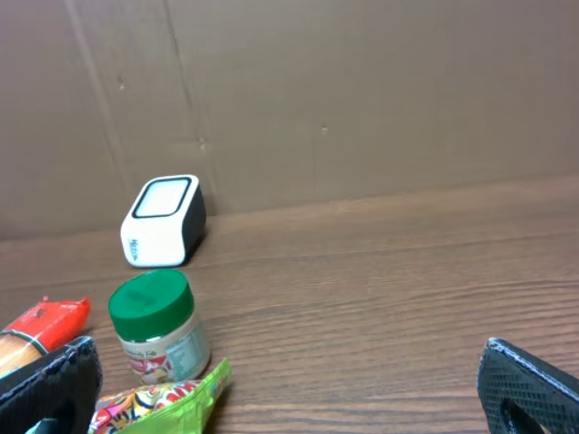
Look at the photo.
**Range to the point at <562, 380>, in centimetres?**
7.0 cm

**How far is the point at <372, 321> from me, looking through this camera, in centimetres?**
37.0 cm

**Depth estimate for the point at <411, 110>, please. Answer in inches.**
22.4 in

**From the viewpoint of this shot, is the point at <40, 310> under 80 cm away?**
Yes

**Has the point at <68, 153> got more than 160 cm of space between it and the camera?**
No

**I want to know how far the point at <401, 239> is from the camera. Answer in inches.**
19.4 in

